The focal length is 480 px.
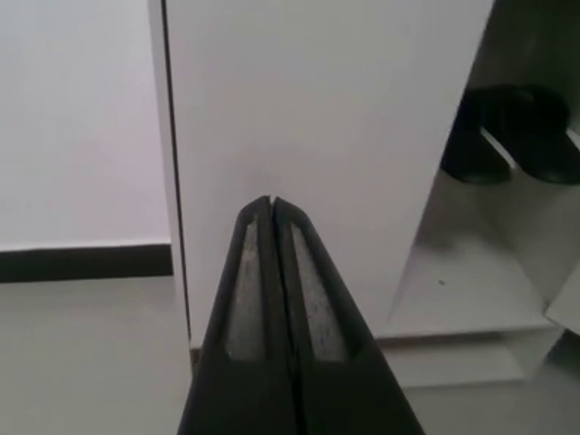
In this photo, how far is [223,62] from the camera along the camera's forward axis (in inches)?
13.44

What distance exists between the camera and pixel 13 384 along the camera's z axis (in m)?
0.634

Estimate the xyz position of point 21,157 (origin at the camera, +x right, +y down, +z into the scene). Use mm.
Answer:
(-383, -86, 641)

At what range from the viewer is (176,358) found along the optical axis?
694mm

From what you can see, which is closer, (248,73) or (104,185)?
(248,73)

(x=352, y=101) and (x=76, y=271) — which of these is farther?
(x=76, y=271)

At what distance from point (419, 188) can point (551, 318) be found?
31.8 centimetres

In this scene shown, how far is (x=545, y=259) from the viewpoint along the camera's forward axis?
0.669 metres

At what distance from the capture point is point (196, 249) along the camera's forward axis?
443mm

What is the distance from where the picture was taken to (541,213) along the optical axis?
0.678 metres

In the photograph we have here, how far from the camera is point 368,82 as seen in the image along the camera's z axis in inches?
14.94

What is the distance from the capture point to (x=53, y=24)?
1.798ft

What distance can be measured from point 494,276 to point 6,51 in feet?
2.331

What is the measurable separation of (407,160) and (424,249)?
32.5cm

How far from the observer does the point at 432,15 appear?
1.175 feet

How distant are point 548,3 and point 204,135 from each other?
0.525m

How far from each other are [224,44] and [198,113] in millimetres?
55

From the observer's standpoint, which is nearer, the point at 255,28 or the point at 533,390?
the point at 255,28

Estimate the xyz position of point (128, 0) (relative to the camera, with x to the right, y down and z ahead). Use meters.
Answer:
(-0.191, -0.255, 0.549)

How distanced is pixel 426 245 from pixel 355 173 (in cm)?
34.7

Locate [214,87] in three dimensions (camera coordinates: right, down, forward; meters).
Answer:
(-0.057, -0.096, 0.351)
